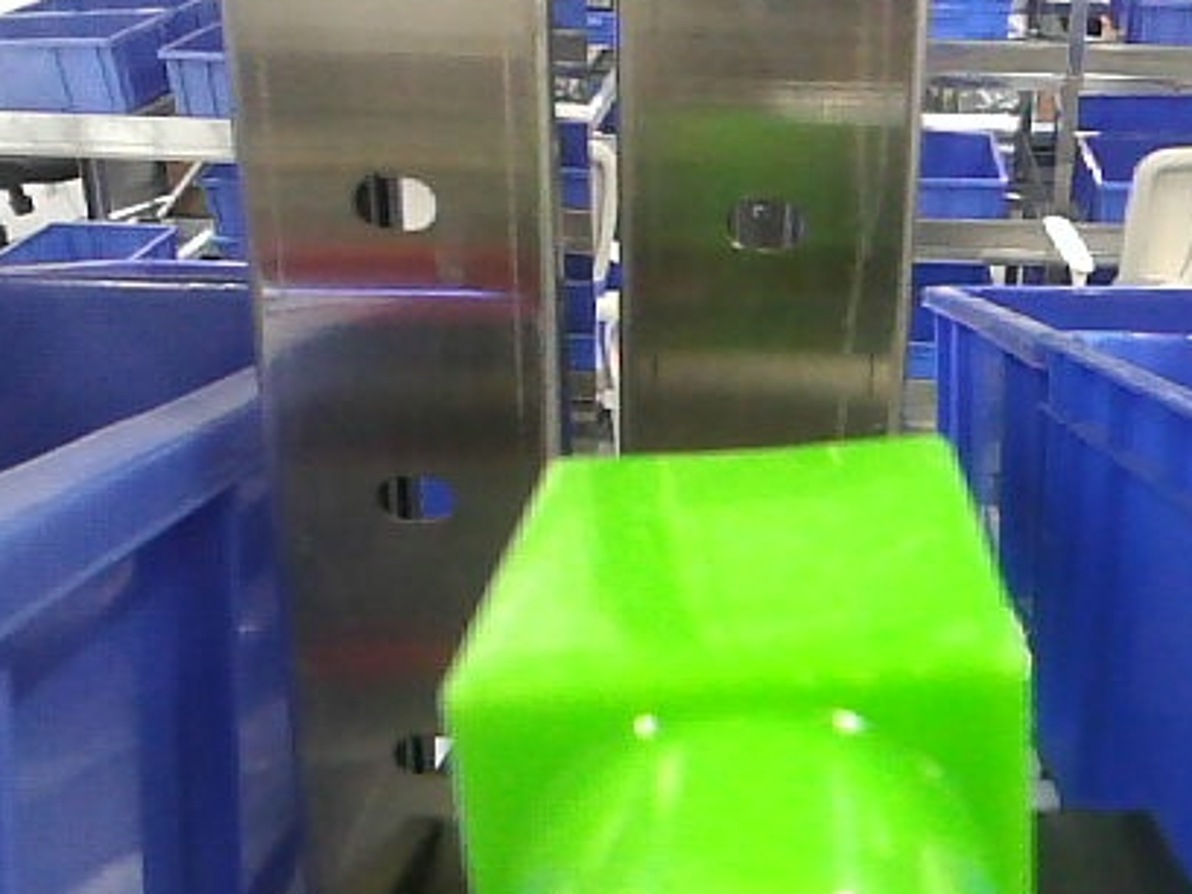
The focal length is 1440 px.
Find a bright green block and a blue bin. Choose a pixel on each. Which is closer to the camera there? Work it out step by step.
Bright green block: pixel (737, 696), depth ≈ 8.8 cm
Blue bin: pixel (74, 804), depth ≈ 25.1 cm
Comparison: 8.8 < 25.1
Closer: bright green block
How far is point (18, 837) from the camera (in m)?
0.231
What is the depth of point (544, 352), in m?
0.265
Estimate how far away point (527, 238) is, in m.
0.244
